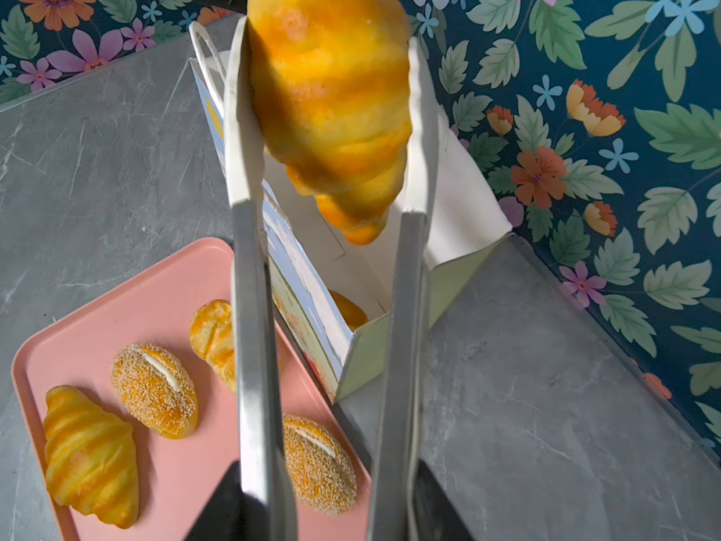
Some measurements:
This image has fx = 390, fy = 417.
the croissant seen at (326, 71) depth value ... 10.9 cm
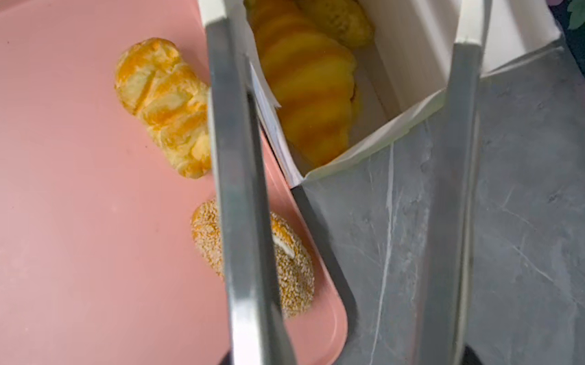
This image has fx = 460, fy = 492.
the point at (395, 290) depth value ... 42.8 cm
